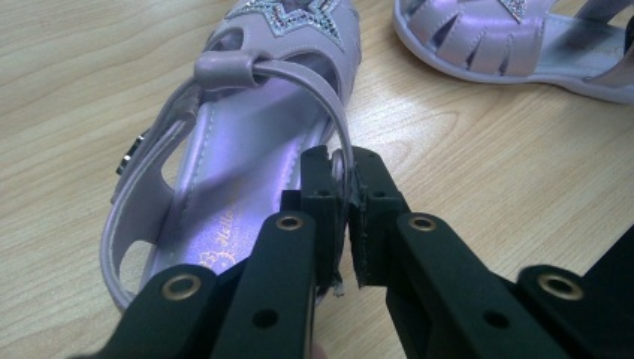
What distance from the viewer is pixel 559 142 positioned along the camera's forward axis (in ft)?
0.605

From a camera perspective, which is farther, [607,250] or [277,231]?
[607,250]

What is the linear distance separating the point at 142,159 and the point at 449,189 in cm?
13.5

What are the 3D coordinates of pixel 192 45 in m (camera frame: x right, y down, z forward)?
(-0.066, -0.071, 0.171)

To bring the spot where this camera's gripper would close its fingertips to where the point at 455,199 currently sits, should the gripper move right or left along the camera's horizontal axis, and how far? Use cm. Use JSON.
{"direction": "right", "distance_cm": 5.8}

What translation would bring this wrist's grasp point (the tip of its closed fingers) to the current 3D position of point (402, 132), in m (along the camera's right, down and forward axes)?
(0.035, -0.027, 0.058)

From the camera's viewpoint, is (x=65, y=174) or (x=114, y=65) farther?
(x=114, y=65)

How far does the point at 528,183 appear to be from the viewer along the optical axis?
17.0cm

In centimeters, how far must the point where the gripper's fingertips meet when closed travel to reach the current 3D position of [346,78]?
4.7

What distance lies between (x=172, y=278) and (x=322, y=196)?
3.9 cm

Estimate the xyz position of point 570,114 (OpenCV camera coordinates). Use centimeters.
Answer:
(15.4, -3.9, 19.5)

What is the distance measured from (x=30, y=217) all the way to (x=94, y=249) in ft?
0.094

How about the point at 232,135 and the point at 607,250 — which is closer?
the point at 232,135

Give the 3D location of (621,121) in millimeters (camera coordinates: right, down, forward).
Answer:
(188, -36, 199)

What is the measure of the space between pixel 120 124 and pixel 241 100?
0.189ft

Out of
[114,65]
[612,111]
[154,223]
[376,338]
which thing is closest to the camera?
[154,223]

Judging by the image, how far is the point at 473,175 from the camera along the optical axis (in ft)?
0.545

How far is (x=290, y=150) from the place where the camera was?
0.137 m

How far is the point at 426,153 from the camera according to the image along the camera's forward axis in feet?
0.549

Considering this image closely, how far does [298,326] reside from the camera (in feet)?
0.163

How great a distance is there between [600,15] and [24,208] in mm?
326

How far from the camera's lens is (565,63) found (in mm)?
194

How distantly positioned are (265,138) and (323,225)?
68mm

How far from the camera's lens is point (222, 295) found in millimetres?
63

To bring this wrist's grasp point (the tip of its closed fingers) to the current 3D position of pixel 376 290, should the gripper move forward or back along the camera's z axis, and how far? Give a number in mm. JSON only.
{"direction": "forward", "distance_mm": 23}

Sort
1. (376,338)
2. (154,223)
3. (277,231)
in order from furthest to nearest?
(376,338) > (154,223) > (277,231)

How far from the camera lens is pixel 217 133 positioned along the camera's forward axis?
5.38 inches
